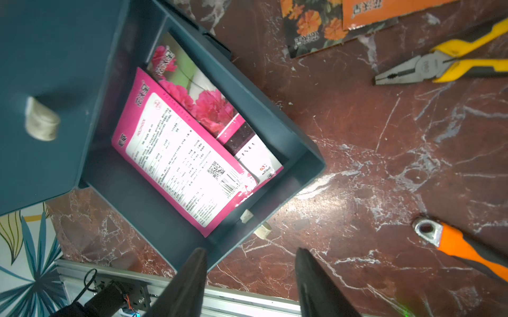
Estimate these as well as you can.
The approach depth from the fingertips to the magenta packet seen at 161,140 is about 13.1 cm.
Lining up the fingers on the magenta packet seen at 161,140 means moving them 10.5 cm to the left and 1.0 cm up.
